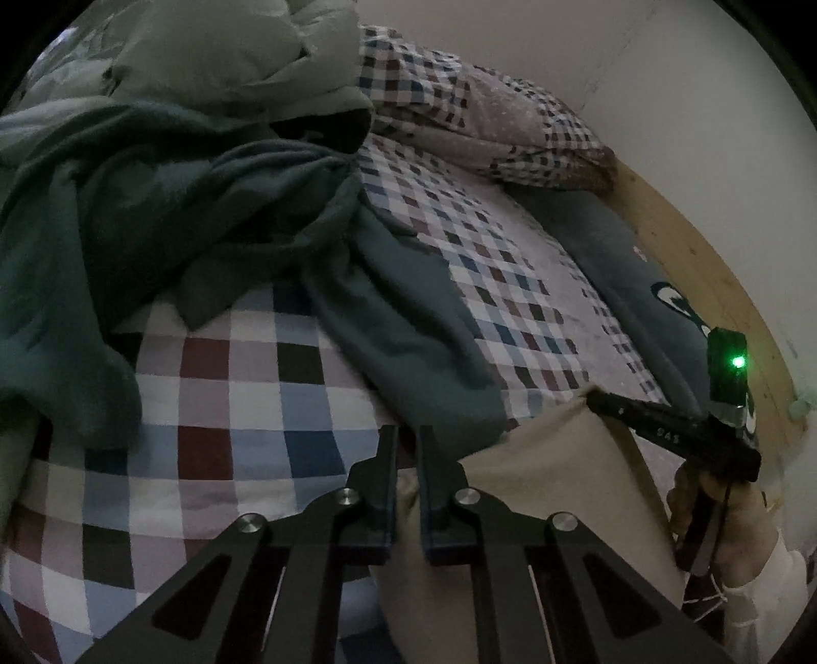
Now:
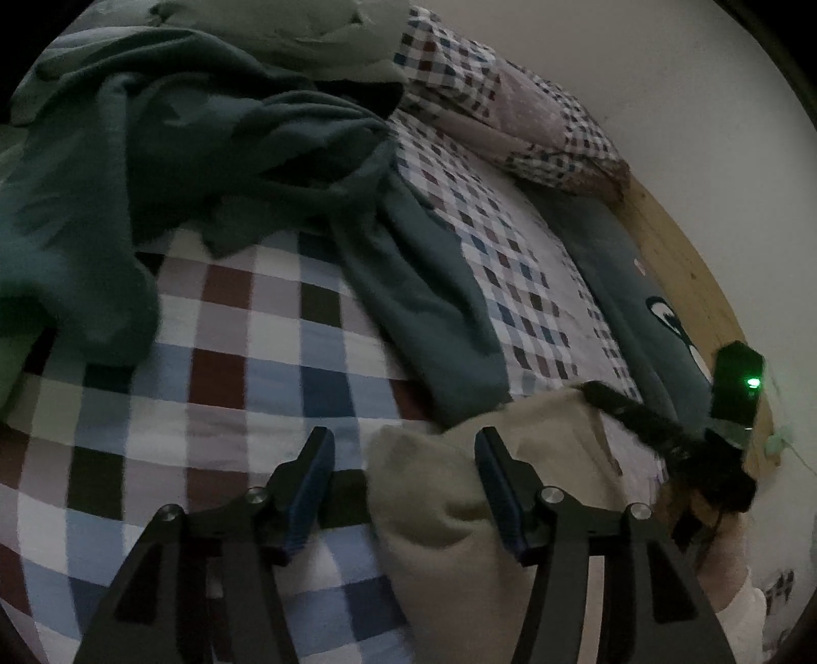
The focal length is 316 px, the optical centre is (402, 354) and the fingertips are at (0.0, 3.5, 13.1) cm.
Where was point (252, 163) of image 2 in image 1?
[208, 230]
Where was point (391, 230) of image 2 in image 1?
[367, 270]
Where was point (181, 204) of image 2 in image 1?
[153, 276]
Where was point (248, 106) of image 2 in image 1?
[196, 171]
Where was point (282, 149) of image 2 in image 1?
[234, 210]
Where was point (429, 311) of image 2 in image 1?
[411, 352]
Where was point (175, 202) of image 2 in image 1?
[146, 275]
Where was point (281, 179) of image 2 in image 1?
[243, 238]
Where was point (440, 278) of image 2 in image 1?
[421, 314]
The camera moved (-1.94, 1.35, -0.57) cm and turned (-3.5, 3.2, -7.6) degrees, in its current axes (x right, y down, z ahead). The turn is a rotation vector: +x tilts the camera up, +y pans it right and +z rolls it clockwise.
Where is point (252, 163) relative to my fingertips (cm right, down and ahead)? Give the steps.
Same point in image 1: (208, 230)
Lens distortion: large, but it has little effect on this depth
Without the rotation = (208, 230) rotated by (3.5, -3.2, 7.6) degrees = (198, 174)
Shift in x = 198 - 252 = -54 px
Pixels from centre = 198 - 402 = -204 px
Depth = (focal length * move right - pixels from centre * move ahead) / shift = (316 * (-1.94) - (-204) * (-0.57)) / (-54) = (-613.04 - 116.28) / (-54) = -729.32 / (-54) = 13.5 cm
Right of the camera ~ -8.2 cm
Down from the camera ~ -10.4 cm
Offset = (right, down, depth) - fingertips = (-8.2, -10.4, 13.5) - (0.0, 3.5, 13.1) = (-8.2, -13.9, 0.4) cm
Between the fingers? no
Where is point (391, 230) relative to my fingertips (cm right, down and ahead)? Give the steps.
Same point in image 1: (367, 270)
Lens distortion: small
Without the rotation = (367, 270) rotated by (3.5, -3.2, 7.6) degrees = (361, 243)
Shift in x = 361 - 391 = -30 px
Pixels from centre = 361 - 402 = -41 px
Depth = (focal length * move right - pixels from centre * move ahead) / shift = (316 * (-1.94) - (-41) * (-0.57)) / (-30) = (-613.04 - 23.37) / (-30) = -636.41 / (-30) = 21.2 cm
Right of the camera ~ -0.7 cm
Down from the camera ~ -8.8 cm
Offset = (right, down, depth) - fingertips = (-0.7, -8.8, 21.2) - (0.0, 3.5, 13.1) = (-0.7, -12.3, 8.1) cm
Between the fingers? no
